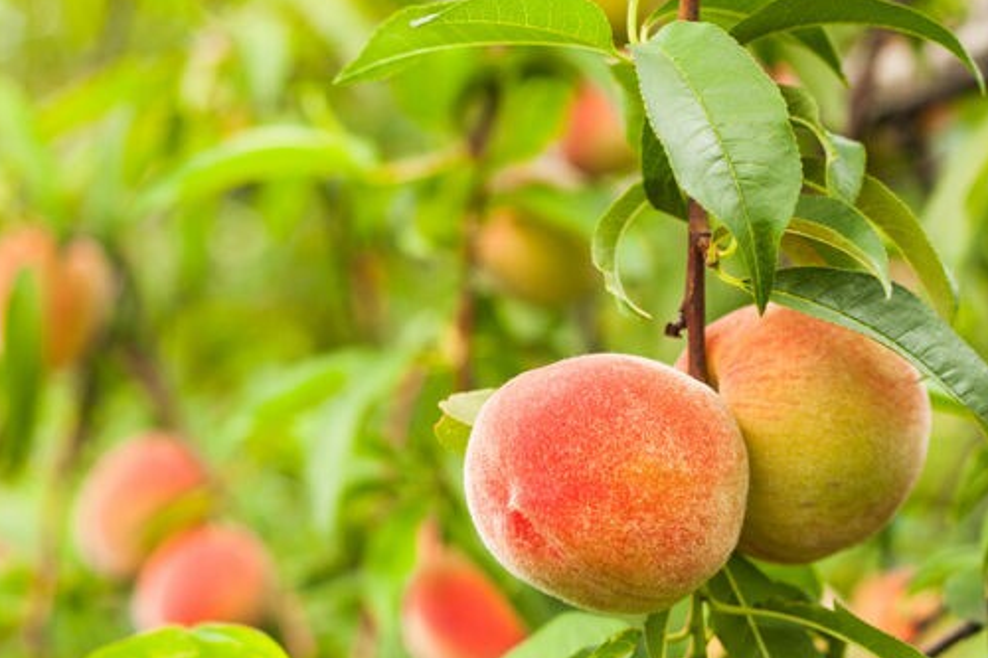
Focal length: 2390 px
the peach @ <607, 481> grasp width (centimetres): 6.9
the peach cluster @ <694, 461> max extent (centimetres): 11.6
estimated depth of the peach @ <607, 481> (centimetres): 57.8
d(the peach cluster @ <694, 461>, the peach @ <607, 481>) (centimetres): 2.1
